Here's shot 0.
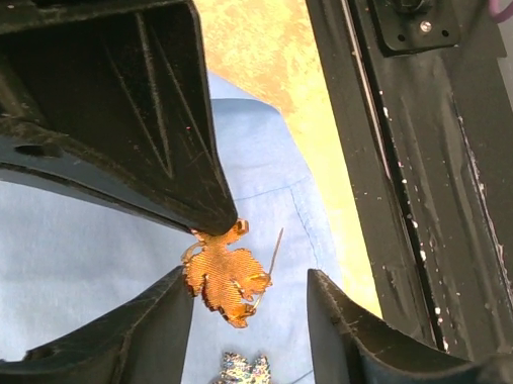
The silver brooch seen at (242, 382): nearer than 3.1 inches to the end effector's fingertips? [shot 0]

no

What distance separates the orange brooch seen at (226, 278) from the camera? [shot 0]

5.7 inches

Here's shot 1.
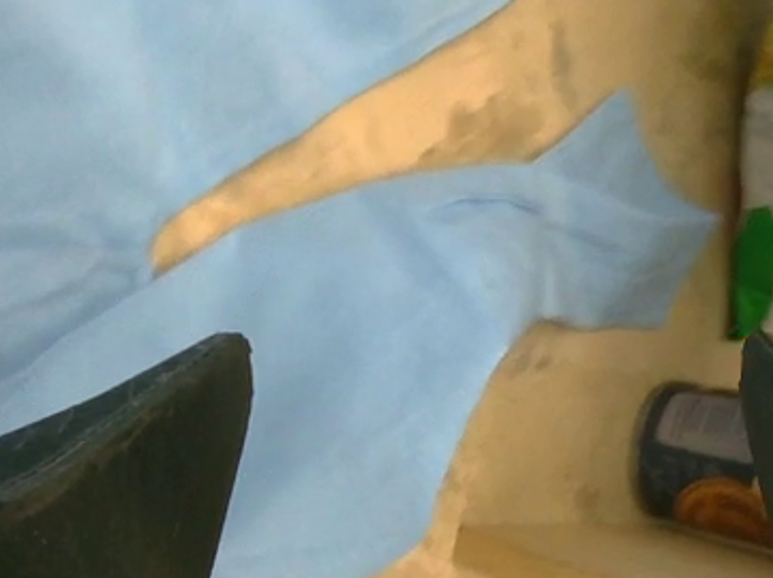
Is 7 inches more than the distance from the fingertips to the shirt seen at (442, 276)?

yes

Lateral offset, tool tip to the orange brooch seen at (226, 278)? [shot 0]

left by 0.3 inches

